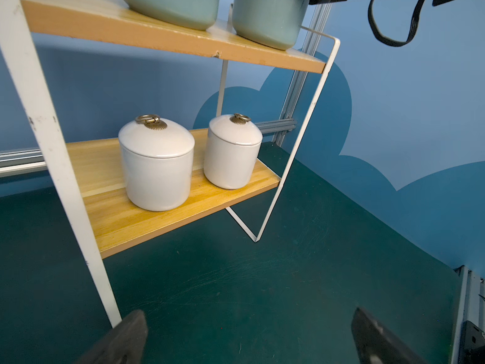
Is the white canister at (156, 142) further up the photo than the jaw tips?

yes

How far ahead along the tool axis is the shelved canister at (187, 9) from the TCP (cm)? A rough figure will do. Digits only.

12

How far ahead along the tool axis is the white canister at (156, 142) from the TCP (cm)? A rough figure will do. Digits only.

14

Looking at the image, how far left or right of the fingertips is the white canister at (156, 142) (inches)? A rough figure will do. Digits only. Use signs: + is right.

-3

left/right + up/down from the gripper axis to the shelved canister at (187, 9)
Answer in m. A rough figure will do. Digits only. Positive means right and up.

(-0.04, 0.13)

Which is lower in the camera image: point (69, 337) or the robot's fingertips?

point (69, 337)

